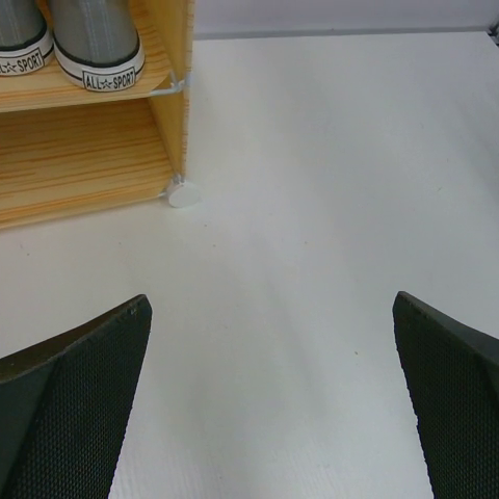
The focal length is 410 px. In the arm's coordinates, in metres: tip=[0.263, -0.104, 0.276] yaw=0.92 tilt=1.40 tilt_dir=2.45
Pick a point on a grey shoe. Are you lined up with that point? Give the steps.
Grey shoe: at (99, 52)
Spot straight below the gripper: (208, 410)
Gap right in the picture ≈ -0.111 m
Gap up in the picture ≈ 0.215 m
Picture right, in the arm's axes = (cos(yaw), sin(yaw)) = (cos(0.92), sin(0.92)) = (0.606, 0.796)
Picture up, in the arm's axes = (-sin(yaw), cos(yaw)) = (-0.796, 0.606)
Move = gap right × picture right + gap up × picture up = -0.111 × (0.606, 0.796) + 0.215 × (-0.796, 0.606) = (-0.238, 0.042) m
Goal = tip + move = (0.263, -0.104) + (-0.238, 0.042) = (0.025, -0.062) m
Distance to move = √((-0.238)² + 0.042²) = 0.242 m
Lined up (within 0.02 m)? 0.242 ≥ 0.02, so no
